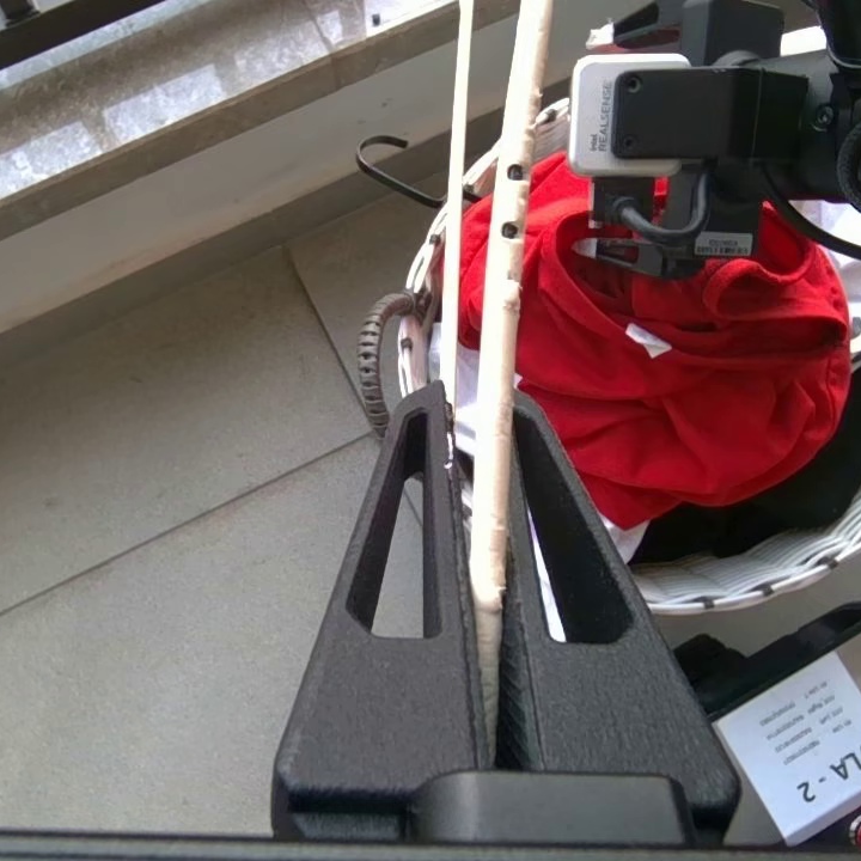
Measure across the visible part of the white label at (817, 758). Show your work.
Real span ≈ 9.7 cm
Opposite edges: (774, 687), (850, 811)
Span in pixels = √((850 - 774)² + (811 - 687)²) = 145 px
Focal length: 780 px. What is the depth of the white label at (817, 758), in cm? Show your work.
Depth = focal length · real span / span in pixels = 780 · 9.7 / 145 = 52.2 cm
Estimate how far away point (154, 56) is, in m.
0.626
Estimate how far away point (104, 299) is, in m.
0.822
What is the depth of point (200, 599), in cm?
82.8
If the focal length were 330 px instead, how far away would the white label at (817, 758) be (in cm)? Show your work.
Depth = focal length · real span / span in pixels = 330 · 9.7 / 145 = 22.1 cm
